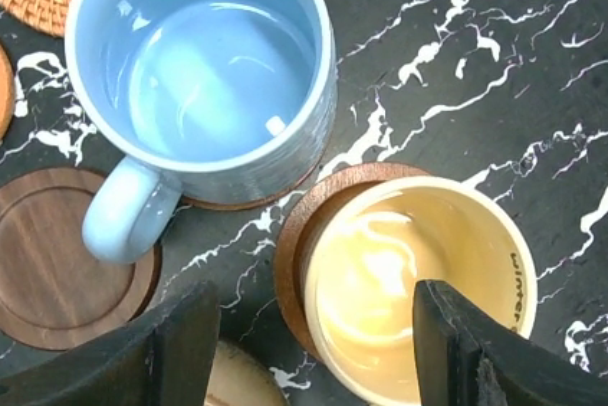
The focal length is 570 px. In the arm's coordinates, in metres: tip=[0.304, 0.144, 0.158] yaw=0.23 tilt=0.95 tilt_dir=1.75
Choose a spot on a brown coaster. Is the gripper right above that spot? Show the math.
Brown coaster: at (39, 284)
Going straight down, the gripper lands at: (308, 283)
Error right in the image ≈ -0.125 m
Error up in the image ≈ -0.004 m
Image right, in the arm's axes = (cos(yaw), sin(yaw)) = (cos(0.23), sin(0.23)) = (0.974, 0.228)
Image up, in the arm's axes = (-sin(yaw), cos(yaw)) = (-0.228, 0.974)
Move = error right × image right + error up × image up = -0.125 × (0.974, 0.228) + (-0.004) × (-0.228, 0.974) = (-0.121, -0.032) m
Goal = tip + move = (0.304, 0.144) + (-0.121, -0.032) = (0.183, 0.112) m
Length of the move = √((-0.121)² + (-0.032)²) = 0.125 m
Lined up (within 0.02 m)? 0.125 ≥ 0.02, so no
